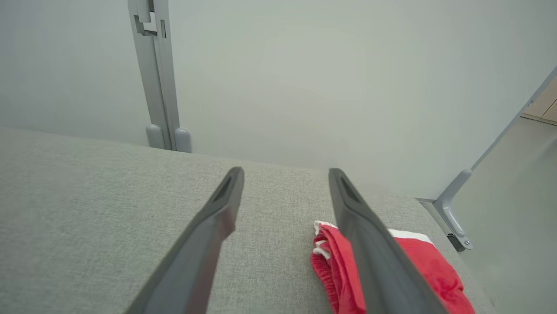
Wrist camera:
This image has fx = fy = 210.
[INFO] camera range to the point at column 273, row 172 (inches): 13.3
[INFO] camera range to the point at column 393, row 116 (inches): 23.5
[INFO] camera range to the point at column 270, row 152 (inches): 26.2
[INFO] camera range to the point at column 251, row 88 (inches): 21.4
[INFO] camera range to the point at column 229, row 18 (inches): 17.7
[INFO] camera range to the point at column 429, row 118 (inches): 23.7
